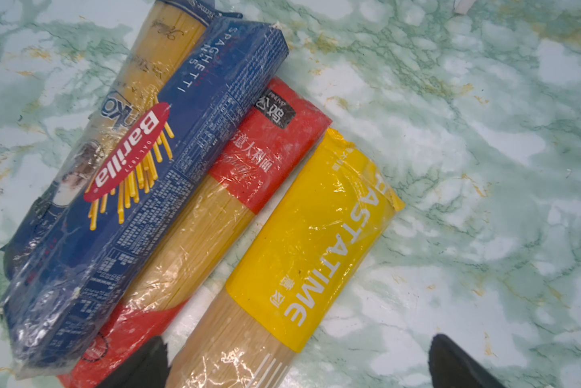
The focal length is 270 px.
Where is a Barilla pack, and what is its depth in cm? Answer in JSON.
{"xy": [64, 291], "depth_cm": 16.4}
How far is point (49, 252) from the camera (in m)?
0.174
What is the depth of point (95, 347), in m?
0.197
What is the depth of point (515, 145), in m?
0.243
